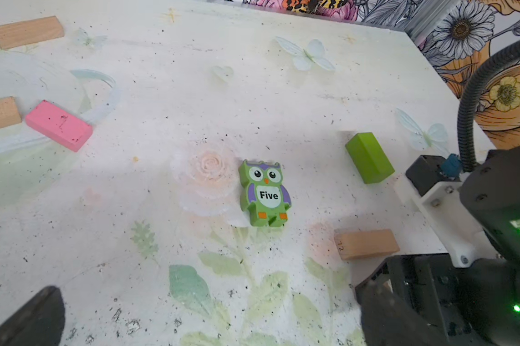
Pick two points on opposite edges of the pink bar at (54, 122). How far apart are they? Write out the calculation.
Real span ≈ 6.4 cm
Endpoints: (32, 110), (86, 140)
Span in the image = sqrt((86 - 32)^2 + (140 - 110)^2) = 62 px
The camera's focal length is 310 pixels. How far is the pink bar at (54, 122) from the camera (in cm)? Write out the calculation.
Distance = focal length * real span / span in the image = 310 * 6.4 / 62 = 32.0 cm
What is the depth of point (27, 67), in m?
0.371
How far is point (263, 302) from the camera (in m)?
0.296
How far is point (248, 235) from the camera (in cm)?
33.0
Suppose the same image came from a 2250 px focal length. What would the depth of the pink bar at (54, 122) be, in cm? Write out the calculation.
Distance = focal length * real span / span in the image = 2250 * 6.4 / 62 = 232.3 cm
